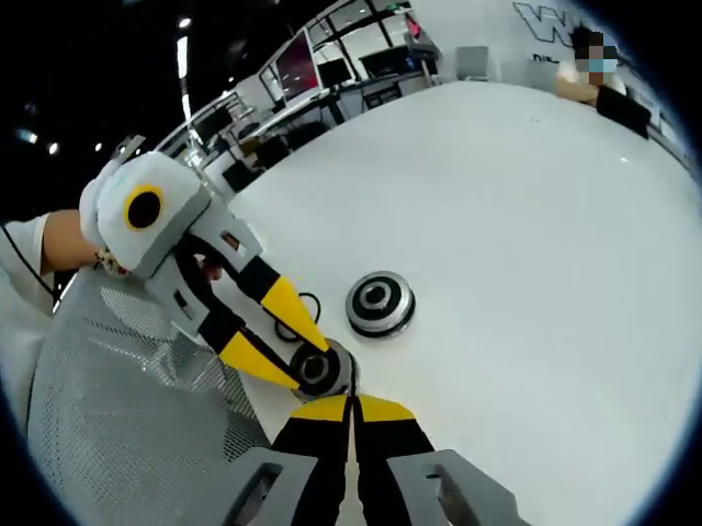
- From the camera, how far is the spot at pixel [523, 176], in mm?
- Approx. 182 mm
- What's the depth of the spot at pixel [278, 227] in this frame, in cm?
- Approx. 28.9 cm
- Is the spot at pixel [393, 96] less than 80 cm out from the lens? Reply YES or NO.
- NO
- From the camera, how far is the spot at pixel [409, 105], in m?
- Approx. 0.502 m
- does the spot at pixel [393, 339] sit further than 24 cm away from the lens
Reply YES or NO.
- NO
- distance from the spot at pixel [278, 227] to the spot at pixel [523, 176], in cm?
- Approx. 30.5 cm
